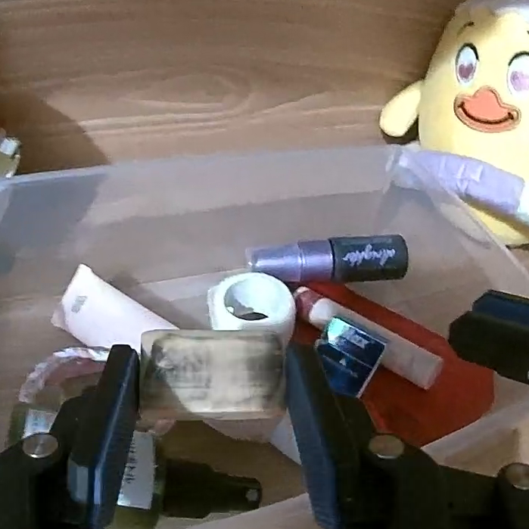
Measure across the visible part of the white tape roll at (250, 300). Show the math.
Real size ~ 4.1 cm
Edge pixels: (208, 293), (294, 315)
Size in pixels = sqrt((294 - 208)**2 + (315 - 293)**2) = 89 px
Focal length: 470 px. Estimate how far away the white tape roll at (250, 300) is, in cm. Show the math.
Distance = focal length * real size / size in pixels = 470 * 4.1 / 89 = 21.7 cm
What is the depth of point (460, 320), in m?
0.148
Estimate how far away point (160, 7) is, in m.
0.265
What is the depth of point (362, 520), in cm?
6.6
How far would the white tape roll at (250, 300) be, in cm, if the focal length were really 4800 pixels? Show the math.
Distance = focal length * real size / size in pixels = 4800 * 4.1 / 89 = 221.1 cm
